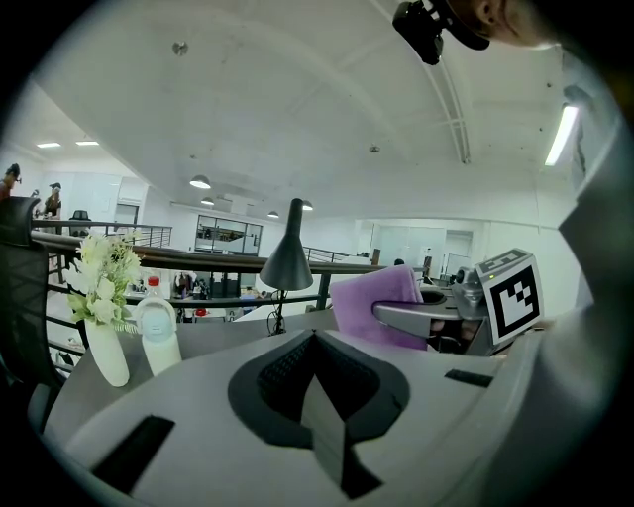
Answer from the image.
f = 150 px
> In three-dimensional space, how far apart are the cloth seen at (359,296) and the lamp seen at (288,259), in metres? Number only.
0.22
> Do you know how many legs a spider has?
A spider has eight legs.
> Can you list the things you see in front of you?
I can see a vase of white flowers, a white bottle with a red cap, a dark desk lamp, a purple cloth, a black-and-white marker, a black chair and a railing.
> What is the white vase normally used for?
It is normally used for holding flowers.
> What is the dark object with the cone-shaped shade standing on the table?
A desk lamp.
